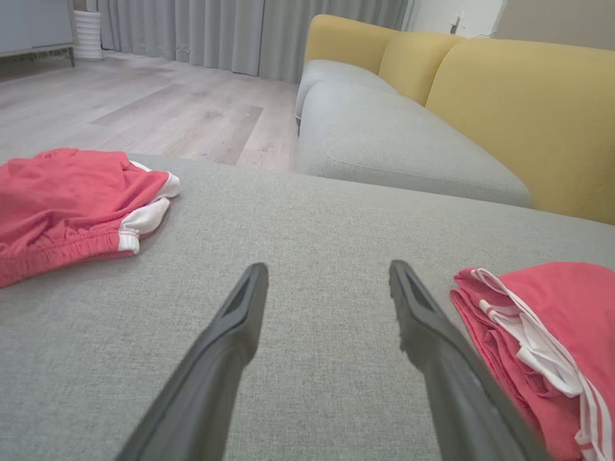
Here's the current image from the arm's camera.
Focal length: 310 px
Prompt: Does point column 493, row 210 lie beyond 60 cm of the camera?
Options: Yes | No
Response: No

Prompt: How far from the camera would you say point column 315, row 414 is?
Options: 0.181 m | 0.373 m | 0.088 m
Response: 0.181 m

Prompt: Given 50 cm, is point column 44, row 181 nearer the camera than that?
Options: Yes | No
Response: Yes

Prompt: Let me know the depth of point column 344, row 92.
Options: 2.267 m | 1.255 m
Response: 1.255 m

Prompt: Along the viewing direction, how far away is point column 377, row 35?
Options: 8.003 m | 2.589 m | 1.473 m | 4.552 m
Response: 2.589 m

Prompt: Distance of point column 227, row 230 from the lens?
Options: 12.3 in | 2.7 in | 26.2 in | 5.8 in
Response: 12.3 in

